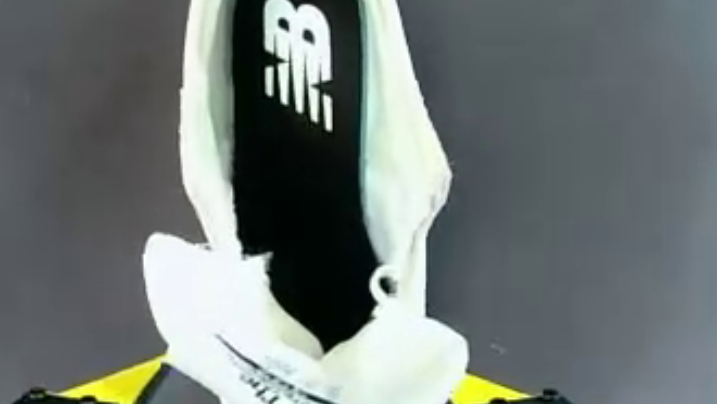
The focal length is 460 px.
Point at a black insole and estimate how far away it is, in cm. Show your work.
Location: (296, 16)
Edge pixels: (236, 154), (359, 147)
Size in the image = √((359 − 236)² + (154 − 147)²) = 123 px
Physical size ≈ 5.4 cm
Depth = focal length × physical size ÷ size in the image = 460 × 5.4 ÷ 123 = 20.2 cm
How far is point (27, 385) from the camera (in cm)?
25.3
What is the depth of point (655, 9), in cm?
21.7
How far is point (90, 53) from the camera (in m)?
0.24
